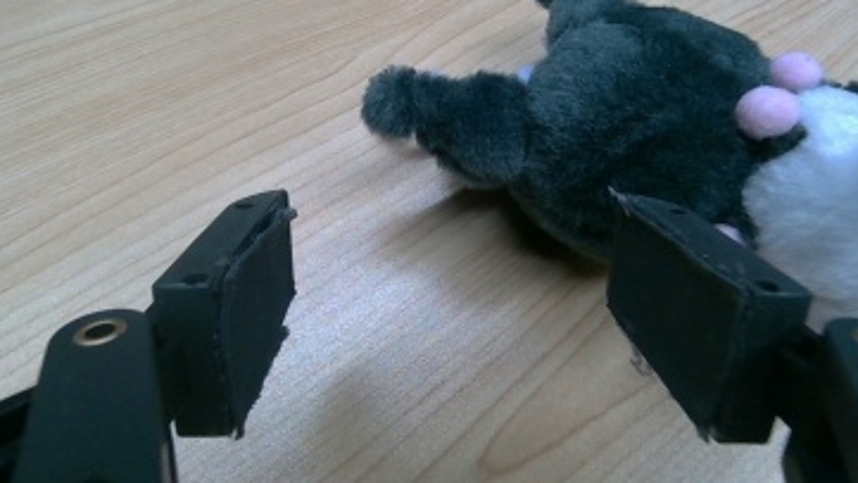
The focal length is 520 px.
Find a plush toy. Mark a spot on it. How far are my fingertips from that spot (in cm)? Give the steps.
Where the fingertips would meet: pixel (445, 232), depth ≈ 11.4 cm
Plush toy: pixel (609, 120), depth ≈ 10.7 cm
Ahead = object depth - fingertip depth = 10.7 - 11.4 = -0.7 cm
Right of the fingertips ≈ 3.4 cm
Down from the fingertips ≈ -2.4 cm
Straight-line distance = √(ahead² + right² + down²) = √((-0.7)² + 3.4² + (-2.4)²) = 4.2 cm
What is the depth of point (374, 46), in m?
0.193
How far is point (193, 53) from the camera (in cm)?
19.4
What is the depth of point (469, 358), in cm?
12.5
